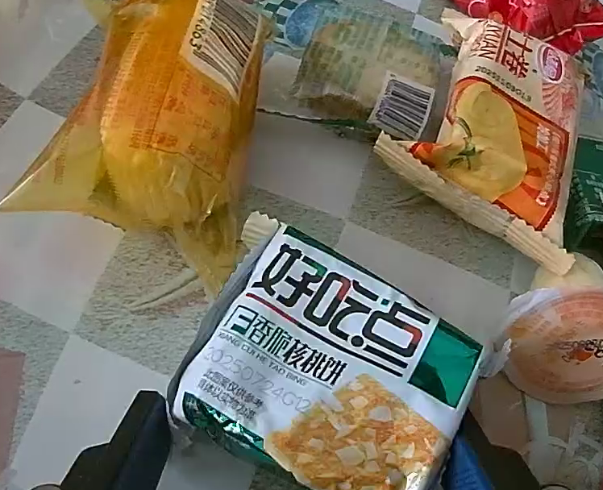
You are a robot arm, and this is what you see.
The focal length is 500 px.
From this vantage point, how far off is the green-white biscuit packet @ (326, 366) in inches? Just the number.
4.1
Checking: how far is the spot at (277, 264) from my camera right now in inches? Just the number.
4.7
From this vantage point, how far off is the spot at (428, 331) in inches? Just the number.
4.3
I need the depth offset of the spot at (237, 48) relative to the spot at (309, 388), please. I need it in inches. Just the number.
1.4
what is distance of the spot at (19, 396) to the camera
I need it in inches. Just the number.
4.6
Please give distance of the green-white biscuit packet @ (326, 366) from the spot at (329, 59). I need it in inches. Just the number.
4.4
